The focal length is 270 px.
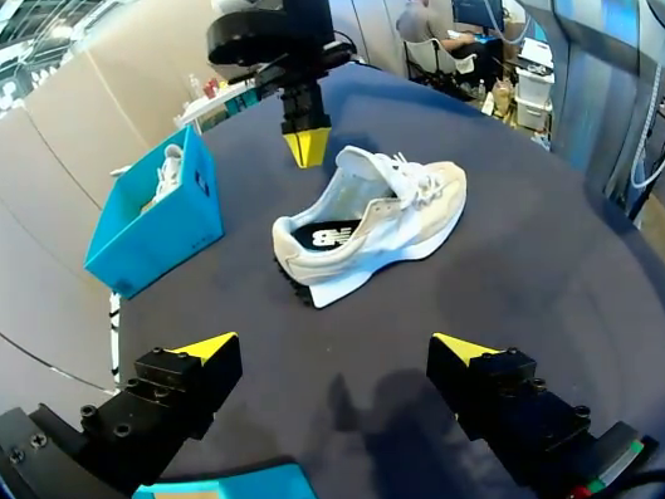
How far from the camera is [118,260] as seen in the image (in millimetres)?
399

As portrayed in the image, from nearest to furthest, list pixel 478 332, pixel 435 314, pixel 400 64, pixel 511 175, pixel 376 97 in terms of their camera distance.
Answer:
1. pixel 478 332
2. pixel 435 314
3. pixel 511 175
4. pixel 376 97
5. pixel 400 64

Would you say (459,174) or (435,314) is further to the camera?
(459,174)

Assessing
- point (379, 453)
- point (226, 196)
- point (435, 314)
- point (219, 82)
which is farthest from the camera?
point (219, 82)

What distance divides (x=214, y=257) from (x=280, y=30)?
40.1cm

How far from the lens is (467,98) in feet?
6.148

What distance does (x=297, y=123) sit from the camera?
0.221 meters

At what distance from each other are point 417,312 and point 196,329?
0.336 m

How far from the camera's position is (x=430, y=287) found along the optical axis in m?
0.318

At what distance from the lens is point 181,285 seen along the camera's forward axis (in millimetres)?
443

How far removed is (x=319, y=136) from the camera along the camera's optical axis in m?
0.222

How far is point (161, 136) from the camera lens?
81.66 inches

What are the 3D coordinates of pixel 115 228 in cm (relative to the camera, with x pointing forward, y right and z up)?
(51.8, -56.5, 4.8)

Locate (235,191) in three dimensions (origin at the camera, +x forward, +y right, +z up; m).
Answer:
(0.562, -0.219, 0.129)

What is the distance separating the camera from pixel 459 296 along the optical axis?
299 mm

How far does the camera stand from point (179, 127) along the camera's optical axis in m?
1.485

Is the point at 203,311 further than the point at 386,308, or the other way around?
the point at 203,311

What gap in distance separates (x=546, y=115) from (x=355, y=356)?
2.166 m

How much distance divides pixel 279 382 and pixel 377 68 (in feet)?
8.003

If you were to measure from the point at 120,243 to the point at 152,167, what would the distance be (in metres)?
0.365

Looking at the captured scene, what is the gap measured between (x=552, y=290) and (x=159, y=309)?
0.646 m

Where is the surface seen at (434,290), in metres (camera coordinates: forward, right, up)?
(0.313, 0.127, -0.053)

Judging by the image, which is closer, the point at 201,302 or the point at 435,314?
the point at 435,314
